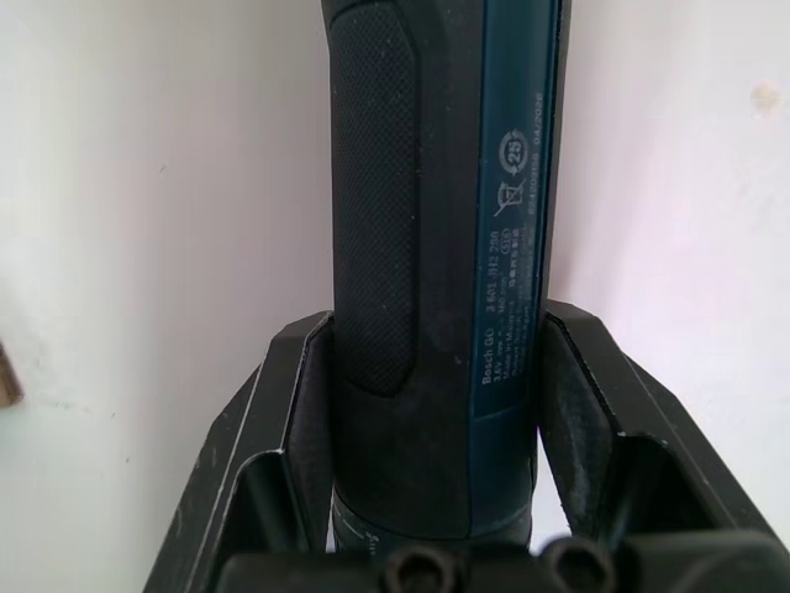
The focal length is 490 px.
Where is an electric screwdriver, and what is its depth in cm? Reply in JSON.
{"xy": [442, 83], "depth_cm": 6.4}
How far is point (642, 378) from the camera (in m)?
0.066
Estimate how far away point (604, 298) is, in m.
0.109
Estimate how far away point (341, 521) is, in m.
0.089
